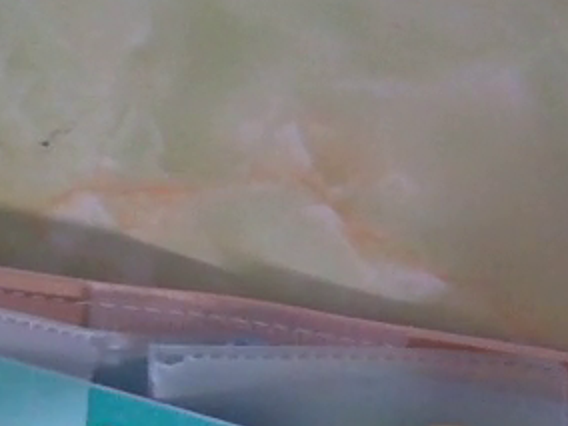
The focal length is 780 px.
Input: distance camera the sleeve at x=371, y=379
Answer in millimeters. Digits only.
Output: 100
Input: Is the distance from the camera to the point at x=501, y=417 smaller than the distance from the camera to the point at x=73, y=21?
Output: Yes.
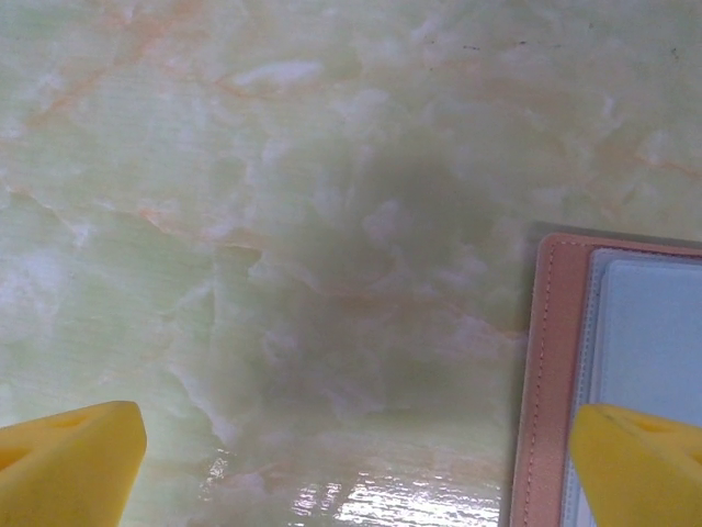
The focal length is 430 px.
Input: distance camera the point at x=640, y=467
Answer in millimeters. Digits only.
Output: 72
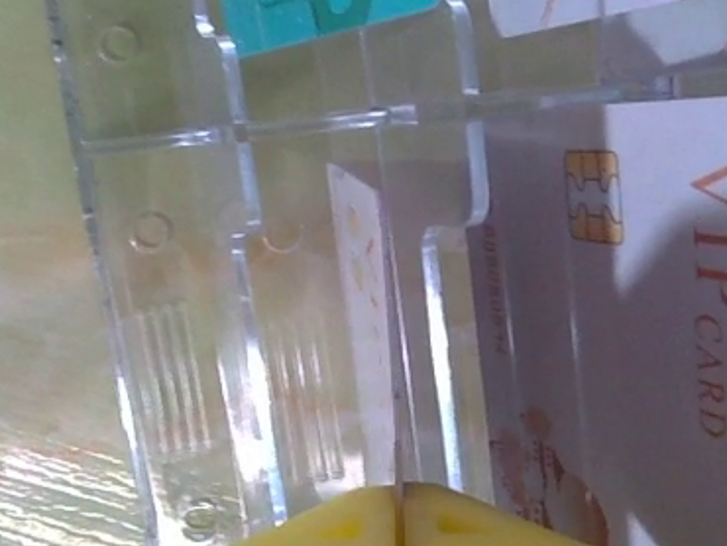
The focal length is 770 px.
Input: distance camera the small thin rectangular credit cards at x=674, y=319
Answer in millimeters. Digits only.
Output: 75
